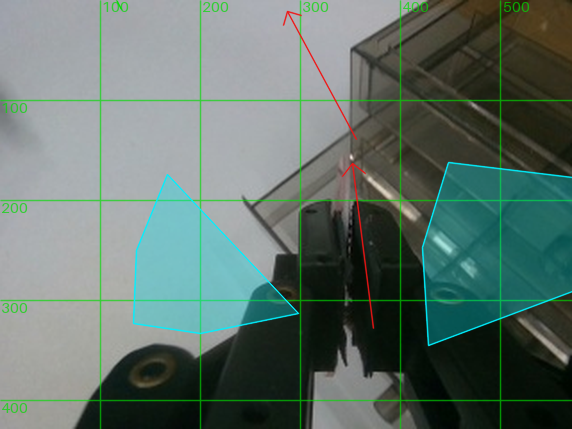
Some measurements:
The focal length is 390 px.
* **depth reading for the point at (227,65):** 12.3 inches
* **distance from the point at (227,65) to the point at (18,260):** 7.9 inches
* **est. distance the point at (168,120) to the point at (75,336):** 6.2 inches
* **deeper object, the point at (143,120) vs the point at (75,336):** The point at (143,120)
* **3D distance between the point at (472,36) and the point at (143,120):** 8.9 inches
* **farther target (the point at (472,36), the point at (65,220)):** The point at (65,220)
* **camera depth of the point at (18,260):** 9.9 inches
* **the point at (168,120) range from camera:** 11.5 inches
